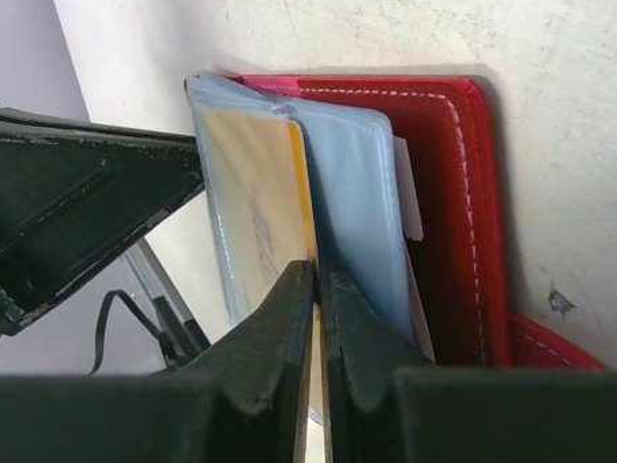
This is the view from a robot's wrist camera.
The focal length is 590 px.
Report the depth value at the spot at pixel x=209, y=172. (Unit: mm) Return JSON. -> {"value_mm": 196}
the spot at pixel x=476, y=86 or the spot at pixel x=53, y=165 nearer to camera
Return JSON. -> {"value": "spot at pixel x=476, y=86"}
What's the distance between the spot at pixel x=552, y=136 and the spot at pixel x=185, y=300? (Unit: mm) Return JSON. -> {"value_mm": 389}
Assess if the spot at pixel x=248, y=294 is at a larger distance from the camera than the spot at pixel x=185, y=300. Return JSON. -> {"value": false}
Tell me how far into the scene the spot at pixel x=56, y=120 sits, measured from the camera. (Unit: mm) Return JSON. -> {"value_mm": 200}
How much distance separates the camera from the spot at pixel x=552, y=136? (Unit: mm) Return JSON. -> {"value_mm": 82}
